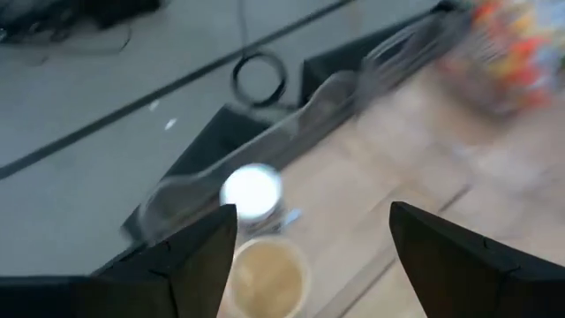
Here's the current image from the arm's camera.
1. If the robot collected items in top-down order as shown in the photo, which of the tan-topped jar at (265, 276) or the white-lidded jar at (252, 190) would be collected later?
the tan-topped jar
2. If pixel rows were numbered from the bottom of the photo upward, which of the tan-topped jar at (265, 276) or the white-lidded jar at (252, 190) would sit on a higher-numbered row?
the white-lidded jar
